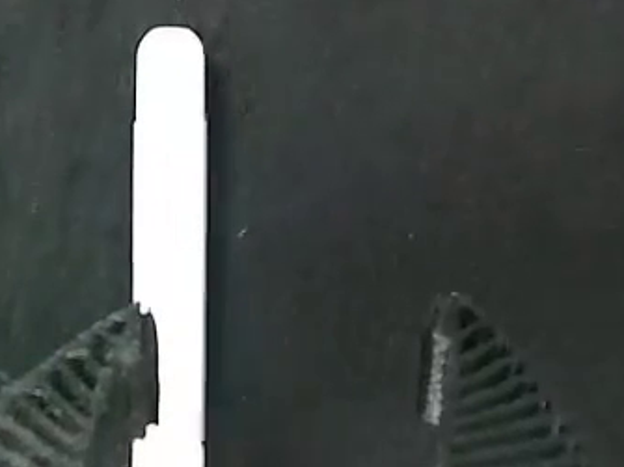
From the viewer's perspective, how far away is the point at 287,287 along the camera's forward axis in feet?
0.507

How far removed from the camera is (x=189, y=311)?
0.145 metres

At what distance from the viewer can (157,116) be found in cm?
14.3

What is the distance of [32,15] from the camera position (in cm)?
14.7

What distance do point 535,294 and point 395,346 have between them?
0.086 ft

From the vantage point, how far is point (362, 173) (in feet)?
0.502

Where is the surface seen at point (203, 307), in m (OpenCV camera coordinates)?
(-0.020, 0.014, 0.155)

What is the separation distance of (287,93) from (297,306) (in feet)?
0.126

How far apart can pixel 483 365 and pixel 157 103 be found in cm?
6.9

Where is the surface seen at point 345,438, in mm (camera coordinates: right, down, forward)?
(6, 38, 158)

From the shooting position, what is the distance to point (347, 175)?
15.3 cm

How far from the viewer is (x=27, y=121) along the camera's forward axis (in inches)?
5.88

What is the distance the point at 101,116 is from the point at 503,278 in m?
0.078

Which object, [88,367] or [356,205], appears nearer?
[88,367]

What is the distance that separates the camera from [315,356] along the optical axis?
15.6cm

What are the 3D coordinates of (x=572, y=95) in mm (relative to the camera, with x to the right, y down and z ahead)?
(45, -24, 153)

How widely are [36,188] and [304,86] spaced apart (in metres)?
0.052

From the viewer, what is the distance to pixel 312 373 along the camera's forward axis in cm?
15.7

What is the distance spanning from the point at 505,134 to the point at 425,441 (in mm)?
57

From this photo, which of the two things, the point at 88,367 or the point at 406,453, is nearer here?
the point at 88,367
